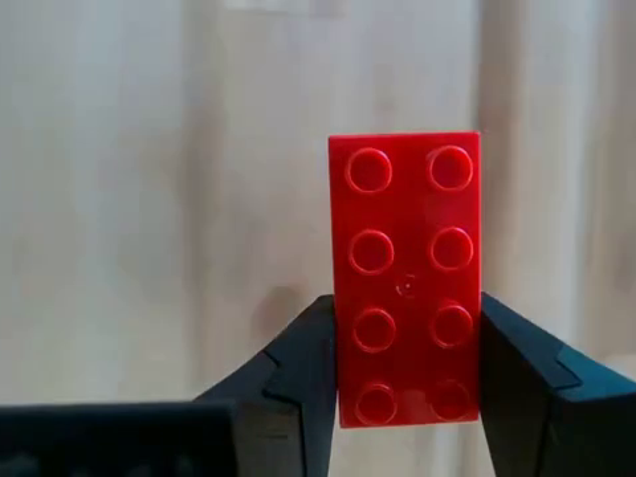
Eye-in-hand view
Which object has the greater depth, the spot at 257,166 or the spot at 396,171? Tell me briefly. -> The spot at 257,166, I'd say.
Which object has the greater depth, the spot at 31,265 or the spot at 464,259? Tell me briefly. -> The spot at 31,265, I'd say.
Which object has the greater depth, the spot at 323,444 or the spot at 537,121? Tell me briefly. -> The spot at 537,121, I'd say.
